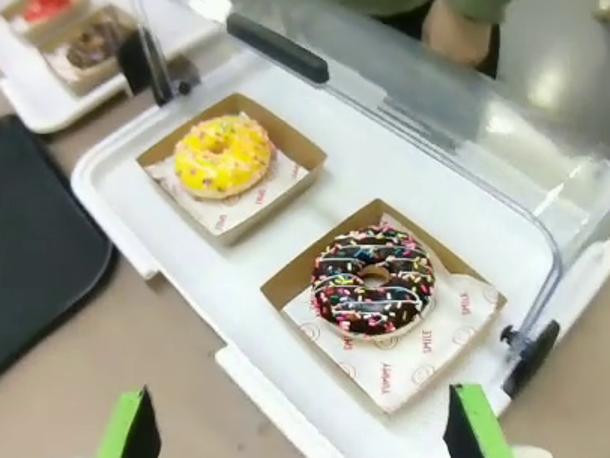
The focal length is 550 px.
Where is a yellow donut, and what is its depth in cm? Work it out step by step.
Pixel: (223, 156)
Edges: (175, 172), (269, 141)
Apparent size = √((269 − 175)² + (172 − 141)²) = 99 px
Physical size ≈ 8.9 cm
Depth = focal length × physical size ÷ apparent size = 550 × 8.9 ÷ 99 = 49.4 cm
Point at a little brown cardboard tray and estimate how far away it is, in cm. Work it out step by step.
Pixel: (296, 149)
Edges: (177, 207), (287, 123)
Apparent size = √((287 − 177)² + (207 − 123)²) = 138 px
Physical size ≈ 12.8 cm
Depth = focal length × physical size ÷ apparent size = 550 × 12.8 ÷ 138 = 51.0 cm
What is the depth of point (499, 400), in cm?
35.1
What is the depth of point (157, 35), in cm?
48.6
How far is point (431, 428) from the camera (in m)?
0.360
